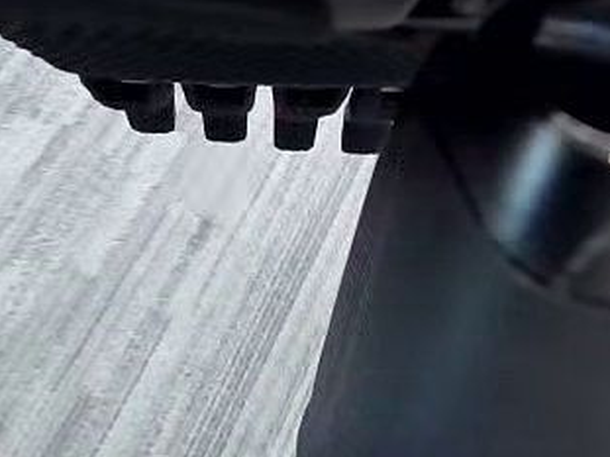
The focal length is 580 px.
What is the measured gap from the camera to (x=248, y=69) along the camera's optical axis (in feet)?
0.20

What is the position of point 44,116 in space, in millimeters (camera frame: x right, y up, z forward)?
(-259, 111, 563)

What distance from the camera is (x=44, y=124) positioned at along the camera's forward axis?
56.2 centimetres

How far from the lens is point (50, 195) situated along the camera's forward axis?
0.56 m

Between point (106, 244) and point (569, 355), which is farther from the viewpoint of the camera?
point (106, 244)

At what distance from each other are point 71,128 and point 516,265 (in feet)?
1.94

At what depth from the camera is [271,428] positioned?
0.62 metres

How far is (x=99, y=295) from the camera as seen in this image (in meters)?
0.56

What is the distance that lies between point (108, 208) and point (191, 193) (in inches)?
3.45

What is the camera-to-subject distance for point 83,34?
5.6cm

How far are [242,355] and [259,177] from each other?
197mm

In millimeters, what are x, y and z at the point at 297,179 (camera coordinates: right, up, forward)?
(-10, 57, 679)

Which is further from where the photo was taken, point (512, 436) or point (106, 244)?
point (106, 244)

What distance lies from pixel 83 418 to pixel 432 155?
0.56 m

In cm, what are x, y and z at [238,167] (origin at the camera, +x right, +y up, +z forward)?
(-7.5, 6.8, 64.7)

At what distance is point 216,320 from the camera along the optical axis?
610 millimetres

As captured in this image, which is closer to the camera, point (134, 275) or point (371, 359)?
point (371, 359)

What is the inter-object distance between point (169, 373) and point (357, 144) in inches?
20.42

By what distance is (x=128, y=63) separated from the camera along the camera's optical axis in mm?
62

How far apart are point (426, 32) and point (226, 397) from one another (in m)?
0.59

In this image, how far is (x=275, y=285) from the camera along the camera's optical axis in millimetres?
647
